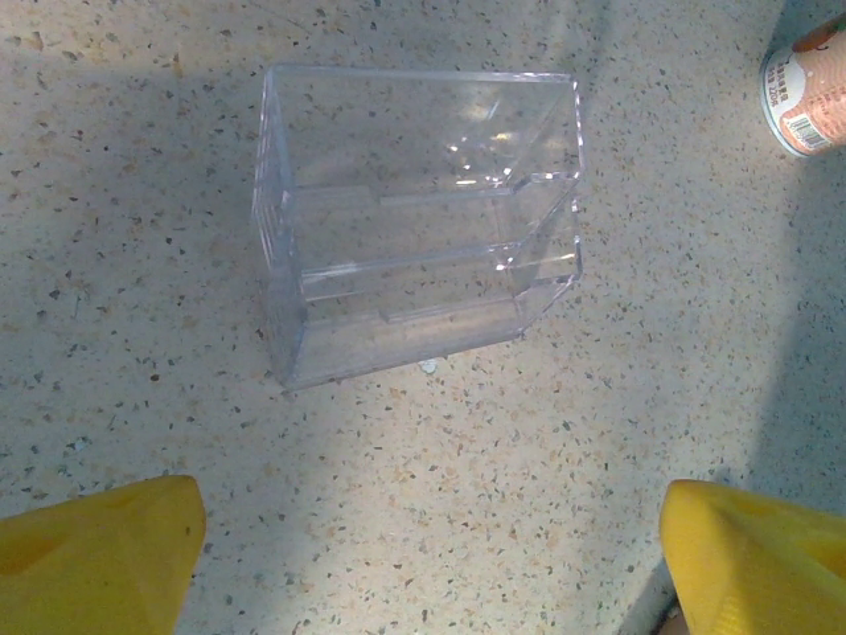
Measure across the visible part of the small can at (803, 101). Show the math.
Real size ≈ 6.9 cm
Endpoints: (803, 37), (803, 155)
Size in pixels = 155 − 37 = 118 px
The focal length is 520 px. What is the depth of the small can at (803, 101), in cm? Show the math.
Depth = focal length × real size / size in pixels = 520 × 6.9 / 118 = 30.4 cm
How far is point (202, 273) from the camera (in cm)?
17.5
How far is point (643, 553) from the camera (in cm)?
23.9
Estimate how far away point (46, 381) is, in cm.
15.3
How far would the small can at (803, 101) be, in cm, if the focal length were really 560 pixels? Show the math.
Depth = focal length × real size / size in pixels = 560 × 6.9 / 118 = 32.7 cm
